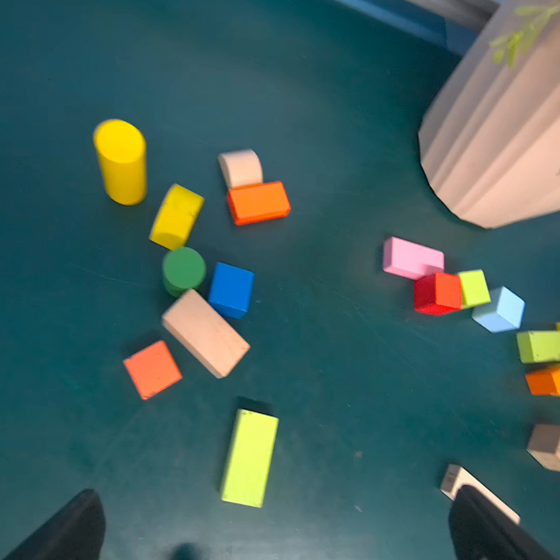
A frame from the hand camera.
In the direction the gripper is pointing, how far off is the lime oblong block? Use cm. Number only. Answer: 11.7
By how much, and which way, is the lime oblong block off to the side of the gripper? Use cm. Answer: left by 1.9
